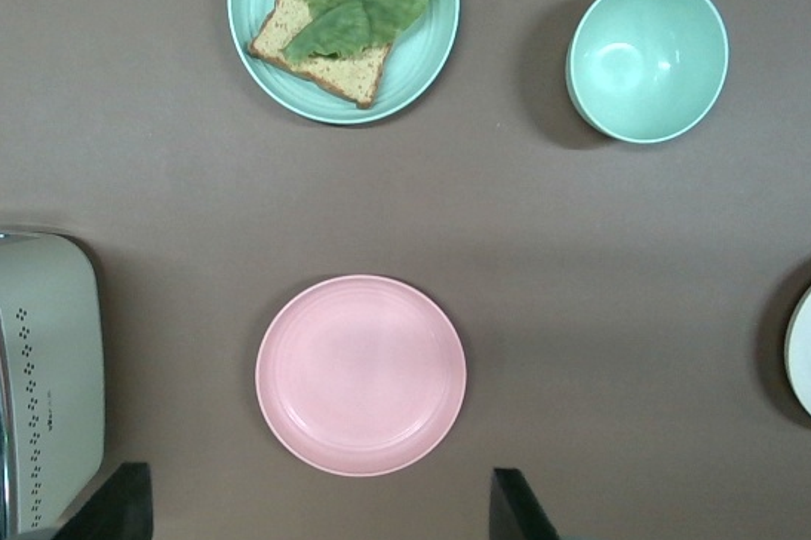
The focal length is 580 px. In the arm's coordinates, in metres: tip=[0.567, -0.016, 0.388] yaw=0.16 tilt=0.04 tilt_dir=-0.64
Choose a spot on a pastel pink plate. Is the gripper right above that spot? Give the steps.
Pastel pink plate: at (361, 374)
Where the gripper would land: (336, 298)
Offset right in the picture ≈ 0.022 m
Offset up in the picture ≈ -0.076 m
Picture right, in the arm's axes = (cos(yaw), sin(yaw)) = (cos(0.16), sin(0.16)) = (0.987, 0.159)
Picture up, in the arm's axes = (-sin(yaw), cos(yaw)) = (-0.159, 0.987)
Move = offset right · picture right + offset up · picture up = 0.022 · (0.987, 0.159) + (-0.076) · (-0.159, 0.987) = (0.034, -0.072) m
New position = tip + move = (0.567, -0.016) + (0.034, -0.072) = (0.601, -0.088) m
Length of the move = √(0.034² + (-0.072)²) = 0.080 m
Lined up (within 0.02 m)? 0.080 ≥ 0.02, so no
